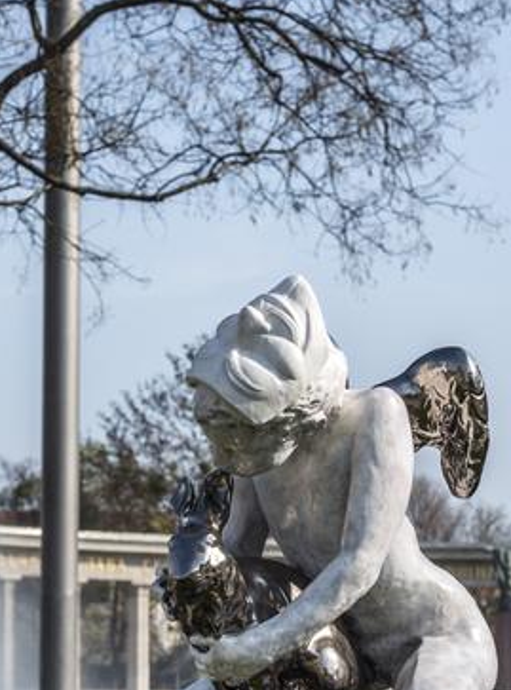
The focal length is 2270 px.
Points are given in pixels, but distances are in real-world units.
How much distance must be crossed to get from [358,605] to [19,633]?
5392 centimetres

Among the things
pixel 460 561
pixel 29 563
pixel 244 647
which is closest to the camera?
pixel 244 647

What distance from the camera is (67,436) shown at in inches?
634

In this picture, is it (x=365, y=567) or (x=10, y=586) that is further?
(x=10, y=586)

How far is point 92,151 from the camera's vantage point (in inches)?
491

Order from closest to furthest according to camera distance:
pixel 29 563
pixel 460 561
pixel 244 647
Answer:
pixel 244 647 < pixel 29 563 < pixel 460 561

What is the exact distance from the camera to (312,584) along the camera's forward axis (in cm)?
482

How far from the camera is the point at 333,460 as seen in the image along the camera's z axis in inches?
197

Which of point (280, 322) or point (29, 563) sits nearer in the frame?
point (280, 322)

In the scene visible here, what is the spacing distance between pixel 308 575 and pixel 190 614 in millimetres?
384

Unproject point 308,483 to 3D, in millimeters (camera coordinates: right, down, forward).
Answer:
(118, 306, 5024)

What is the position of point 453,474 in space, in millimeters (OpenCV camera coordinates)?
(469, 307, 5427)

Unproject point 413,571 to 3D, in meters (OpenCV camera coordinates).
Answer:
(0.35, 0.50, 4.99)

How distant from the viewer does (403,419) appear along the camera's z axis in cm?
496

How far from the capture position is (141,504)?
66384mm

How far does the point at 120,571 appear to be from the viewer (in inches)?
1942

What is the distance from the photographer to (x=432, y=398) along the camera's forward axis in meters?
5.24

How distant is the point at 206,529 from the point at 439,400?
695mm

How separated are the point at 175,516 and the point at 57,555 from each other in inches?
446

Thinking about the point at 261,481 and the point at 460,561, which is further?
the point at 460,561

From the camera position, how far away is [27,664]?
5998cm

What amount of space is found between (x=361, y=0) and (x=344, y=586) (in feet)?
26.6

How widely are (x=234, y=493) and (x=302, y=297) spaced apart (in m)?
0.56
